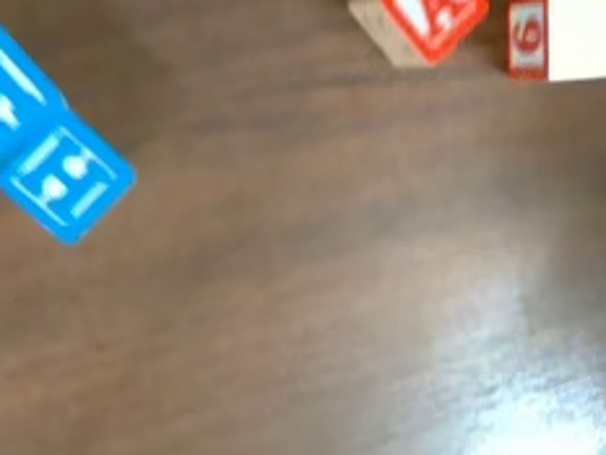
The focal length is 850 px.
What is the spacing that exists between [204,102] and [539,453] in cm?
20.7

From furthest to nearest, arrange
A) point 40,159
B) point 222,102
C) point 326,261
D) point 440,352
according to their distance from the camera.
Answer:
point 440,352 > point 326,261 > point 222,102 > point 40,159

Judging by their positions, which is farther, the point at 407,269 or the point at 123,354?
the point at 407,269

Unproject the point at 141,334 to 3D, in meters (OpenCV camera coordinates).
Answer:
(-0.056, 0.038, 0.302)

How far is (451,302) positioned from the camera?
335 mm

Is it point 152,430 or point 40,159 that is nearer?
point 40,159

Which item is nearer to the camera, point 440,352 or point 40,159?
point 40,159

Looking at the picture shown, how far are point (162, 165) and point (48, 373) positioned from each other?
3.20 inches

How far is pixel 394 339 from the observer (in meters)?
0.331

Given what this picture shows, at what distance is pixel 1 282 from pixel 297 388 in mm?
113

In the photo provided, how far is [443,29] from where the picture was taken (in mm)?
282

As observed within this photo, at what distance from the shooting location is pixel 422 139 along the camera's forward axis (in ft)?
1.048

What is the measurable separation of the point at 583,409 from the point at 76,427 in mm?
211

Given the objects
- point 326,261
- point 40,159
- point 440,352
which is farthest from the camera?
point 440,352

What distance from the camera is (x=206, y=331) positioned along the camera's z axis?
30.8cm

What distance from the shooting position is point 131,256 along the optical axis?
296mm

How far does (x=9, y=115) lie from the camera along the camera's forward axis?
24.9 centimetres

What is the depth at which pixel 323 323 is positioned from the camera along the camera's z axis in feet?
1.052

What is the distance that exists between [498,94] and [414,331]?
0.098 metres

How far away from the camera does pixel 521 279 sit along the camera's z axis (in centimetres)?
34.3

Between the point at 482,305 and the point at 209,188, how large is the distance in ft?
0.399

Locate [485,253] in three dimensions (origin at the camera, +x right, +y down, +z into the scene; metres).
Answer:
(0.073, 0.010, 0.336)

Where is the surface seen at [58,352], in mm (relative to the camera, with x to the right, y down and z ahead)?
(-83, 43, 294)
